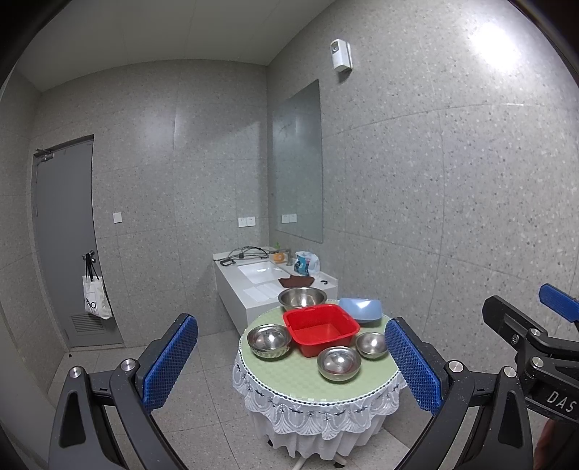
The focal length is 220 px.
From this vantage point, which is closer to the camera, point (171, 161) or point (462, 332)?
point (462, 332)

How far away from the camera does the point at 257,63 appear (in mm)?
1783

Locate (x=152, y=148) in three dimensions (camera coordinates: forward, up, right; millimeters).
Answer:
(1607, 965, -1253)

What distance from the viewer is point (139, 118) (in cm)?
145.6

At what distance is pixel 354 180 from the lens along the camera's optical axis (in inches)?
45.39

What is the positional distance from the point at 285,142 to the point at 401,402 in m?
2.08

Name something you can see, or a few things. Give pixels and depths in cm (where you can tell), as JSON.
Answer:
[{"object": "red square tub", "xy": [320, 327], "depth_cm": 83.8}, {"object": "grey door", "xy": [63, 239]}, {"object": "small round table", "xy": [290, 376], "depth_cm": 58.4}, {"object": "white sink counter", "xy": [248, 284], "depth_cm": 149.0}, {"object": "large steel bowl", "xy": [302, 297], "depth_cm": 98.6}, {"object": "blue square bowl", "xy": [362, 309], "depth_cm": 85.5}]

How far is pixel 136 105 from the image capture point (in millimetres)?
1397

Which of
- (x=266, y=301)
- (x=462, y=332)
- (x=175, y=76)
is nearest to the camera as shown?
(x=462, y=332)

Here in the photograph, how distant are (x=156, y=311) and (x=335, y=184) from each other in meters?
1.99

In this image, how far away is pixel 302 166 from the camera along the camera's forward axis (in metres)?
1.60

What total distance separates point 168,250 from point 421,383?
7.145 feet

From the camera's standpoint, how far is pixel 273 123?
1930mm

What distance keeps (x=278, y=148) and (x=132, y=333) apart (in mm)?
2348

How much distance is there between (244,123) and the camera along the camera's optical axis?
1957 millimetres

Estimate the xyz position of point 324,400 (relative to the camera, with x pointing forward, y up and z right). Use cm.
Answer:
(48.9, -37.4, 8.7)

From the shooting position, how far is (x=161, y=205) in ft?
5.83

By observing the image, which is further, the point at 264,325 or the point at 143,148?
the point at 143,148
